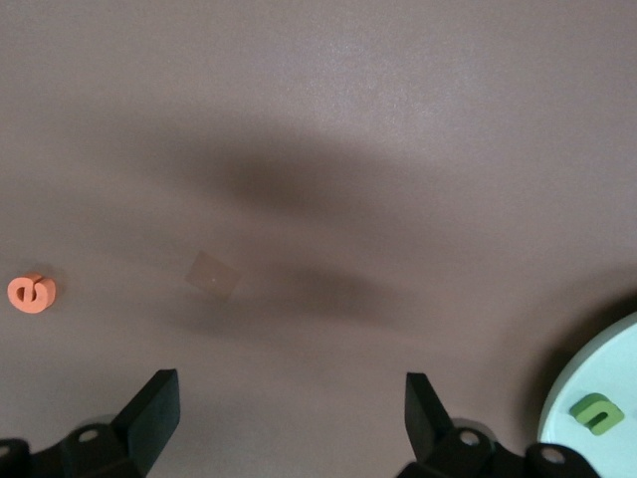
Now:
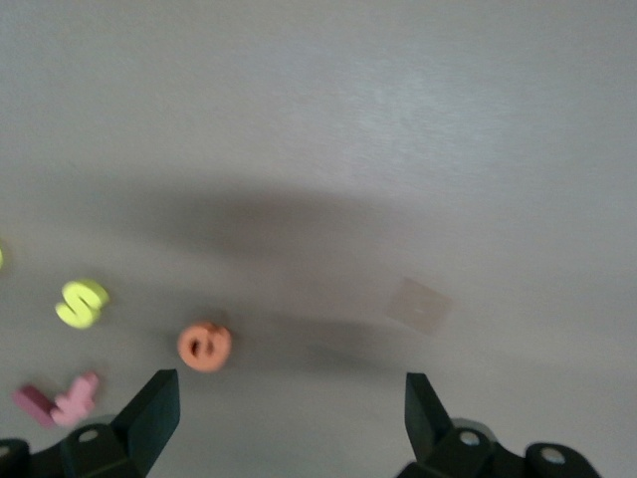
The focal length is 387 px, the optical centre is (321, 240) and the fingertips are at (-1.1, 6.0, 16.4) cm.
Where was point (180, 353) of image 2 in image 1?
[9, 296]
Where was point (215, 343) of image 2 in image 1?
[38, 291]
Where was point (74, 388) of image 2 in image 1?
out of view
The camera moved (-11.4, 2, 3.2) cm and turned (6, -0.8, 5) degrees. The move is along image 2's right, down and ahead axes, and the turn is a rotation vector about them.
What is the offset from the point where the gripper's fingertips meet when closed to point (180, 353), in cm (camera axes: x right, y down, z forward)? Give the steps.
Match in image 1: (9, 296)
Lens distortion: small
With the camera's turn undone = (9, 296) rotated by (-6, 0.8, -5) degrees = (18, 365)
Parallax in x = 18 - 180 = -162 px
Pixels from centre = 18 - 321 = -303 px
Depth = (focal length × move right - pixels from centre × move ahead) / parallax = (387 × (-11.4) - (-303) × 3.2) / (-162) = (-4411.8 - (-969.6)) / (-162) = -3442.2 / (-162) = 21.2 cm
Right of the camera = (x - centre x) × depth / focal length = (180 - 321) × 21.2 / 387 = -7.7 cm
Down from the camera = (y - centre y) × depth / focal length = (353 - 240) × 21.2 / 387 = 6.2 cm
From the fingertips = (right, down, depth) - fingertips = (-7.7, 6.2, 21.2) - (-1.1, 6.0, 16.4) = (-6.6, 0.2, 4.8) cm
If I closed now, would that point be between the fingertips? no
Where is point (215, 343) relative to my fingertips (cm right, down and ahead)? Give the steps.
Match in image 1: (38, 291)
Lens distortion: small
With the camera's turn undone = (38, 291) rotated by (-6, 0.8, -5) degrees = (47, 357)
Parallax in x = 47 - 215 = -168 px
Pixels from centre = 47 - 321 = -274 px
Depth = (focal length × move right - pixels from centre × move ahead) / parallax = (387 × (-11.4) - (-274) × 3.2) / (-168) = (-4411.8 - (-876.8)) / (-168) = -3535 / (-168) = 21.0 cm
Right of the camera = (x - centre x) × depth / focal length = (215 - 321) × 21.0 / 387 = -5.8 cm
Down from the camera = (y - centre y) × depth / focal length = (343 - 240) × 21.0 / 387 = 5.6 cm
From the fingertips = (right, down, depth) - fingertips = (-5.8, 5.6, 21.0) - (-1.1, 6.0, 16.4) = (-4.7, -0.4, 4.6) cm
If I closed now, would that point be between the fingertips? no
